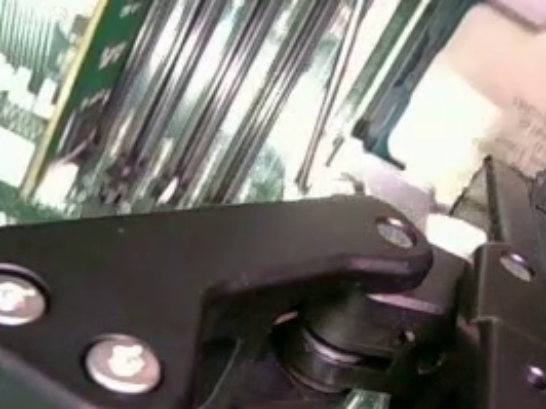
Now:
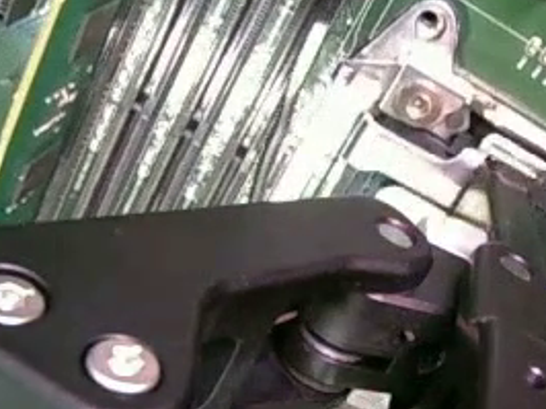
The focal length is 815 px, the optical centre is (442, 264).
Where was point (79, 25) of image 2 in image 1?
out of view
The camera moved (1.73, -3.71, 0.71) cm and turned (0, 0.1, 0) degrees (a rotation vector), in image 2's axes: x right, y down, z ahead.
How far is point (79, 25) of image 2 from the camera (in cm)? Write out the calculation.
Match in image 1: out of view, so can't triangulate
Depth ≈ 12.6 cm
